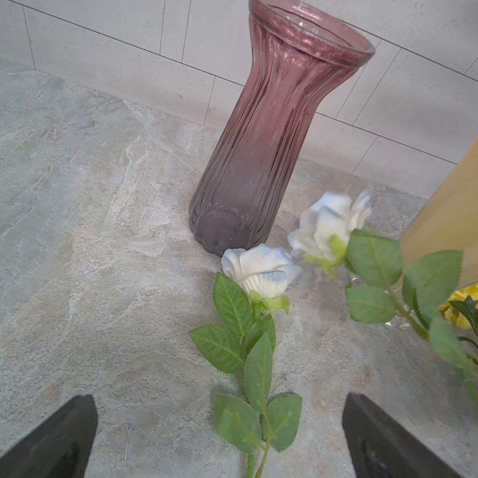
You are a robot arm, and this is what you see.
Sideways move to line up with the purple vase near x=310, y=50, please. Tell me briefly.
It's 2.2 inches to the right.
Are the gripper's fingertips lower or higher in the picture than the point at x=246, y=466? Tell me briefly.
In the picture, the gripper's fingertips appear higher than the point at x=246, y=466.
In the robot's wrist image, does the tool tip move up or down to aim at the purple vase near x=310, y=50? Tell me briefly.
Camera frame says up.
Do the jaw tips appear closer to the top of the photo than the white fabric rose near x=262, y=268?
No.
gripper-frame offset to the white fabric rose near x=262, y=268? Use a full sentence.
Move 1.5 inches to the right, 1.8 inches down and 6.4 inches forward.
